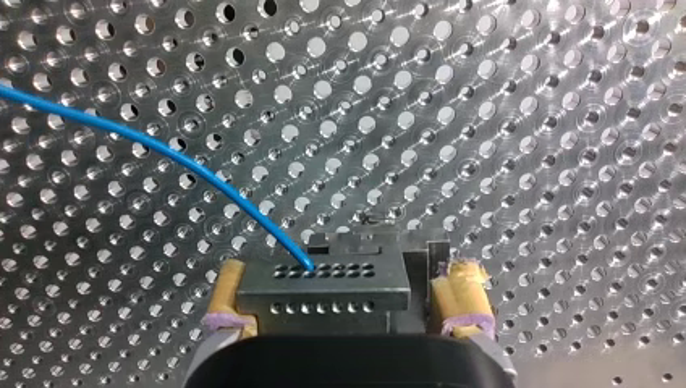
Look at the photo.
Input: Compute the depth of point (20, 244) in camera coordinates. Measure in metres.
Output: 0.285
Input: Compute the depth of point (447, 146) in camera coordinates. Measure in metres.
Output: 0.251
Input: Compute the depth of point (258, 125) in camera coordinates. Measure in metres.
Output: 0.251
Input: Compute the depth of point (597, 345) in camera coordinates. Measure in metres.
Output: 0.296
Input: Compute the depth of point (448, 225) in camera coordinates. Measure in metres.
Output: 0.271
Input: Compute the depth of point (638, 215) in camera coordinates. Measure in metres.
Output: 0.262
